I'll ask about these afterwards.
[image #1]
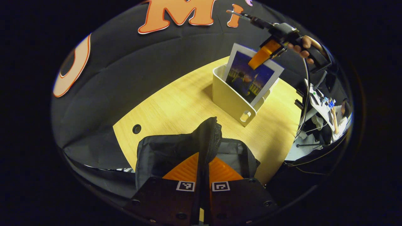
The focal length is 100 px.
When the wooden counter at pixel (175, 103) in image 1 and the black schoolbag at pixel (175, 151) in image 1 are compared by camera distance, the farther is the wooden counter.
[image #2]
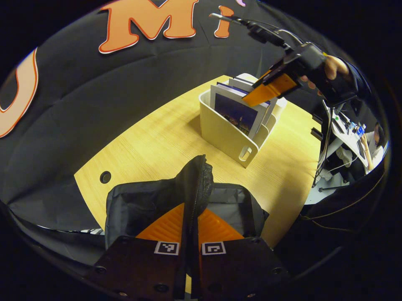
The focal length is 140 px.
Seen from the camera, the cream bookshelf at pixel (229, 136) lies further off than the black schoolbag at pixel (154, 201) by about 2.8 in.
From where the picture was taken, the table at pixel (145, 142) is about 19.7 in away.
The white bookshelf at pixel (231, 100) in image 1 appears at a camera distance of 14.8 in.
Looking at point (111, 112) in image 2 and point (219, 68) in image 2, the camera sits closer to point (111, 112) in image 2.
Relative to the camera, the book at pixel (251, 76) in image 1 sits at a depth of 11.2 in.
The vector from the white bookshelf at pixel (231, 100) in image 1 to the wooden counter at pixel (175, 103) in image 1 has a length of 10.8 in.
